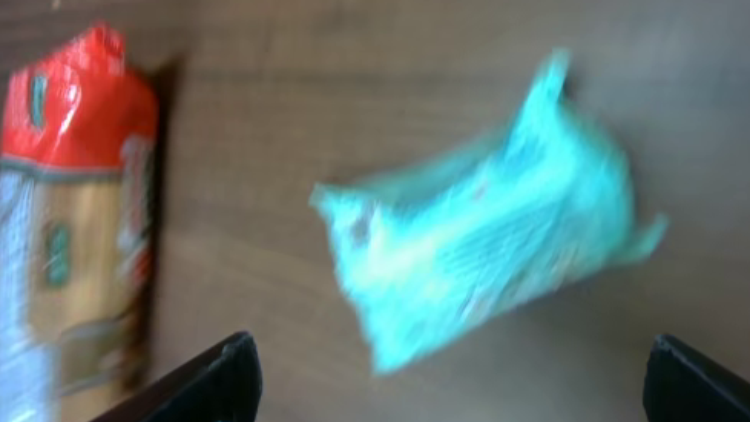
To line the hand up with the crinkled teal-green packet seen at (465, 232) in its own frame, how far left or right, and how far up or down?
right by 5mm; down by 26mm

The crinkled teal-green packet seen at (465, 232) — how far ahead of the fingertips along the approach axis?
about 92mm

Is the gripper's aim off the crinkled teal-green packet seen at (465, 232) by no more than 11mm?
nope

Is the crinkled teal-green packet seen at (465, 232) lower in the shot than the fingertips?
nope

